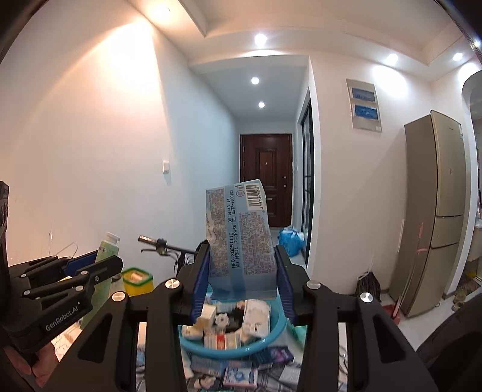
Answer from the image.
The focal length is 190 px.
1. the light blue printed packet seen at (240, 238), width
No need to be exact.
Roughly 38 mm.
2. How far apart, point to point, are the blue basin seen at (273, 333) and the light blue printed packet seen at (240, 238)? No need to be exact.
Roughly 366 mm.
3. Distance from camera: which is greater, the blue basin seen at (273, 333) or the light blue printed packet seen at (240, 238)?
The blue basin.
